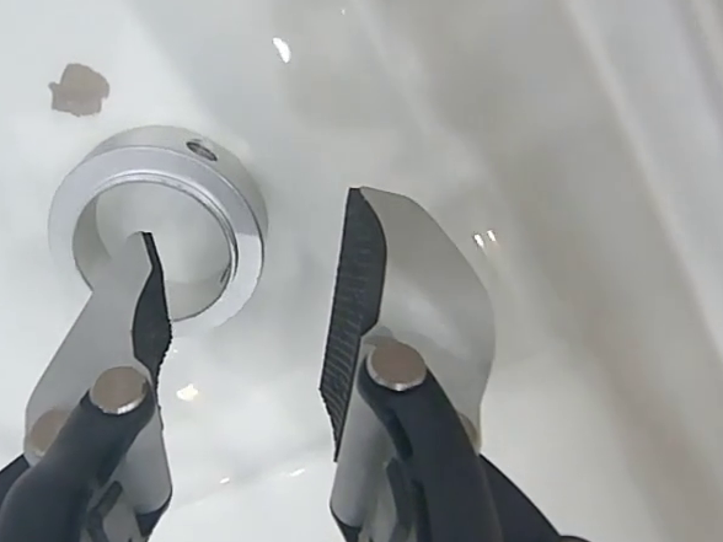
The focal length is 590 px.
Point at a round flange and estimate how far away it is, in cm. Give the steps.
Pixel: (178, 186)
Endpoints: (73, 171), (261, 272)
Size in the image = √((261 − 73)² + (272 − 171)²) = 213 px
Actual size ≈ 5.2 cm
Depth = focal length × actual size / size in the image = 590 × 5.2 / 213 = 14.4 cm
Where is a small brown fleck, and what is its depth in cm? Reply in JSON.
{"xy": [80, 91], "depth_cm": 13.7}
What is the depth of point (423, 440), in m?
0.077
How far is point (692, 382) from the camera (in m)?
0.155
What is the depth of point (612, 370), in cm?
15.6
